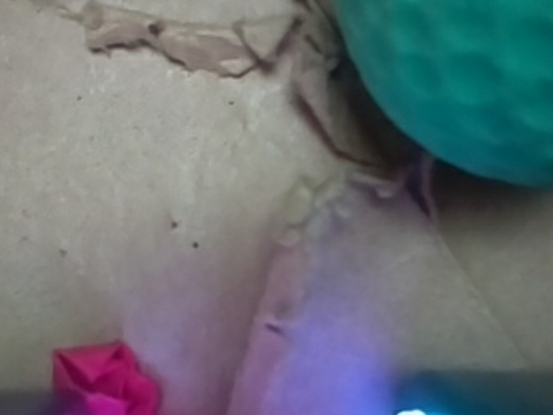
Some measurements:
how far is the surface at (323, 41) from the surface at (94, 312) in real life
(A) 6.3 cm (B) 8.9 cm (C) 4.5 cm
Answer:
C
Quick sanity check: the surface at (323, 41) more than 3 cm out from the camera?
(A) Yes (B) No
Answer:
A
Measure the straight-line distance from the surface at (141, 20) to the surface at (127, 114). In centimeters, please.
Answer:
1.2 cm
dist the surface at (161, 399) to the surface at (287, 349)? In centimeters, please.
Answer:
1.7 cm
Depth reading at the surface at (320, 25)?
(A) 4.6 cm (B) 6.9 cm
Answer:
B
Work out how far the surface at (161, 399) is from the camera's viewpoint.
(A) 13.8 cm (B) 6.5 cm (C) 3.1 cm
Answer:
B
